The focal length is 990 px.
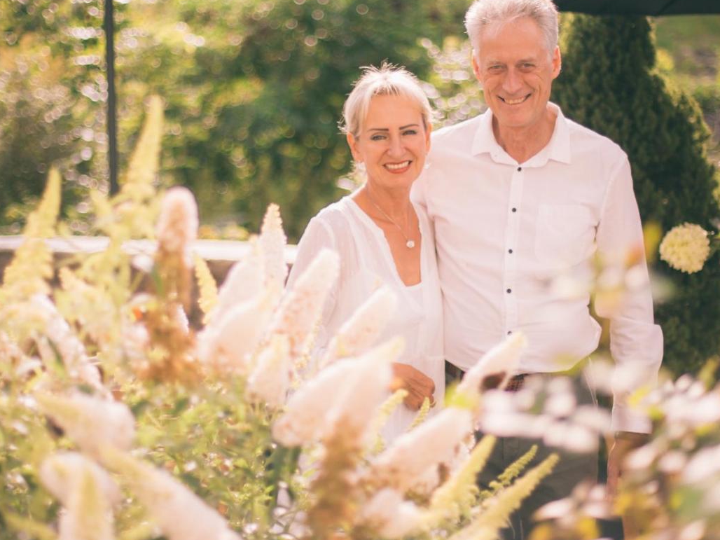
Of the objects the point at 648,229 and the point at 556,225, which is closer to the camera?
the point at 648,229

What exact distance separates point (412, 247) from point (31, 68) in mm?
6963

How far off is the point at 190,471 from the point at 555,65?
5.57 feet

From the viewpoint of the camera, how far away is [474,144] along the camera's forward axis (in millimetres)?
2571

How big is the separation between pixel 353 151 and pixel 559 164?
1.74ft

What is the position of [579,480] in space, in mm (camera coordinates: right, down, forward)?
(548, 524, 2481)

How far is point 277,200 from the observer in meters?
8.98

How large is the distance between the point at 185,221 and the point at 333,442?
27cm

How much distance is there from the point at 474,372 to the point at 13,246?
3.83 m

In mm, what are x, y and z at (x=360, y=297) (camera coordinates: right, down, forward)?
(1, 64, 2319)

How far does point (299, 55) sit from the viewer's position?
10003 mm

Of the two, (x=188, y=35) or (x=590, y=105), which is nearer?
(x=590, y=105)

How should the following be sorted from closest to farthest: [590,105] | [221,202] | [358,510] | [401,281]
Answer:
[358,510]
[401,281]
[590,105]
[221,202]

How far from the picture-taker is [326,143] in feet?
31.9

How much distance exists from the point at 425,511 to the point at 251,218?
8088mm

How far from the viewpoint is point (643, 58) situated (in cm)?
403

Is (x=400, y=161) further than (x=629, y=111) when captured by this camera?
No

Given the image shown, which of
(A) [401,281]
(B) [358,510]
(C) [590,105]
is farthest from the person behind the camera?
(C) [590,105]

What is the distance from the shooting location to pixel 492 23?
2.43 metres

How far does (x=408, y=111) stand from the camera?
239 cm

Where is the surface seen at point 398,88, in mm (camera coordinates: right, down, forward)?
(92, -436, 2388)

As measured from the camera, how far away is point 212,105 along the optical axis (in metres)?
10.1

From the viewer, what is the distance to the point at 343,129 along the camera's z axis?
2608mm
